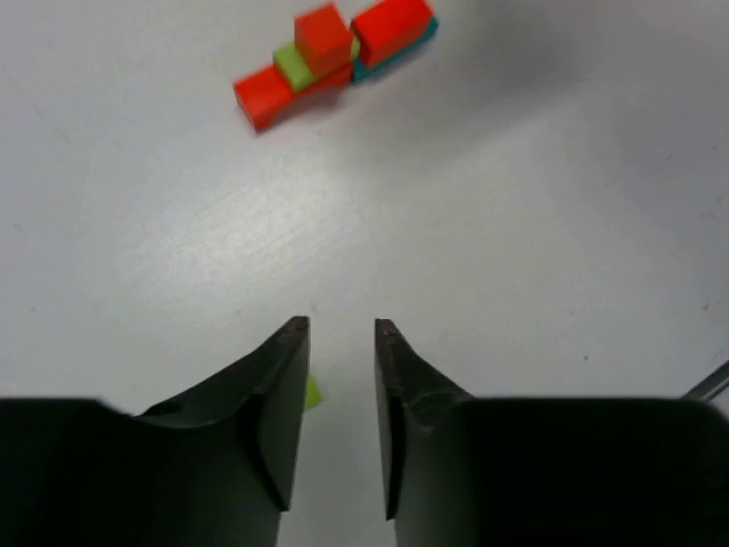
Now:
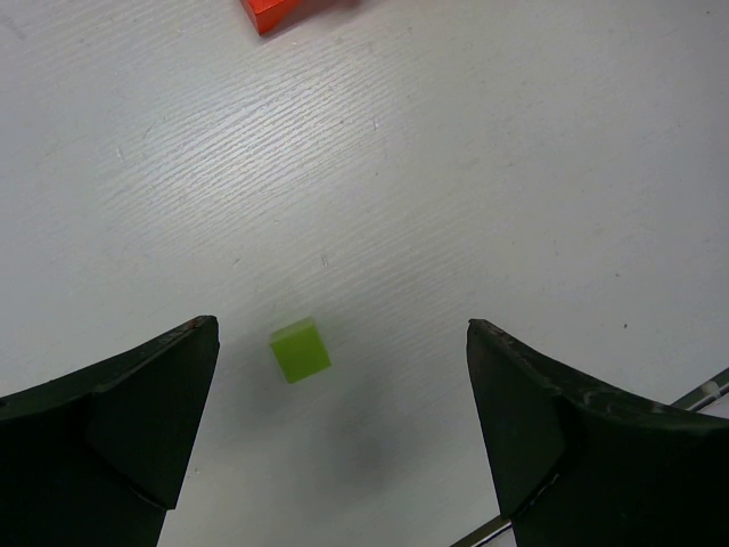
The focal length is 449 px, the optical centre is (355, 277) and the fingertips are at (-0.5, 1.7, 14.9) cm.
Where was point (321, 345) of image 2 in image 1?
[316, 384]
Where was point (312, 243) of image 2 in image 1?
[303, 294]
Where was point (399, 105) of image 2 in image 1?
[371, 180]
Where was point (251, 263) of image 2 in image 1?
[250, 313]
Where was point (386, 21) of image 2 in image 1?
[358, 116]
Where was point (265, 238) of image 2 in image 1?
[263, 292]
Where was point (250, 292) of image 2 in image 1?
[251, 338]
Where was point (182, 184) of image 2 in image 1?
[193, 249]
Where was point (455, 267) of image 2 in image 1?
[427, 313]
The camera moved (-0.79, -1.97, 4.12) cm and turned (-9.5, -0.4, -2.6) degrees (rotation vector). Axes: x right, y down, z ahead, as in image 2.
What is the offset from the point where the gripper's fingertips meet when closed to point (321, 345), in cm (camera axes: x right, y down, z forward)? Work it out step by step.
Same point in image 1: (316, 384)
Lens distortion: small
With the camera's turn undone = (316, 384) rotated by (9.5, 0.4, 2.6) degrees = (317, 306)
Shift in y = 306 − 345 = -39 px
Pixels from centre = 306 − 277 = 29 px
Depth = (focal length × move down − pixels from centre × move ahead) ÷ shift = (449 × (-1.97) − 29 × 4.12) ÷ (-39) = (-884.53 − 119.48) ÷ (-39) = -1004.01 ÷ (-39) = 25.7 cm
Right of the camera = (x − centre x) × depth ÷ focal length = (321 − 355) × 25.7 ÷ 449 = -1.9 cm
Down from the camera = (y − centre y) × depth ÷ focal length = (345 − 277) × 25.7 ÷ 449 = 3.9 cm
Offset = (right, down, depth) − fingertips = (-1.9, 3.9, 25.7) − (-0.5, 1.7, 14.9) = (-1.4, 2.2, 10.8) cm
Would closing now pinch that exact spot? no
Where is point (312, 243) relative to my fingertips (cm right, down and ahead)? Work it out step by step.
Same point in image 1: (303, 294)
Lens distortion: small
With the camera's turn undone = (303, 294) rotated by (9.5, 0.4, 2.6) degrees = (307, 217)
Shift in y = 217 − 243 = -26 px
Pixels from centre = 217 − 277 = -60 px
Depth = (focal length × move down − pixels from centre × move ahead) ÷ shift = (449 × (-1.97) − (-60) × 4.12) ÷ (-26) = (-884.53 − (-247.2)) ÷ (-26) = -637.33 ÷ (-26) = 24.5 cm
Right of the camera = (x − centre x) × depth ÷ focal length = (312 − 355) × 24.5 ÷ 449 = -2.3 cm
Down from the camera = (y − centre y) × depth ÷ focal length = (243 − 277) × 24.5 ÷ 449 = -1.9 cm
Offset = (right, down, depth) − fingertips = (-2.3, -1.9, 24.5) − (-0.5, 1.7, 14.9) = (-1.8, -3.6, 9.6) cm
Would closing now pinch that exact spot? no
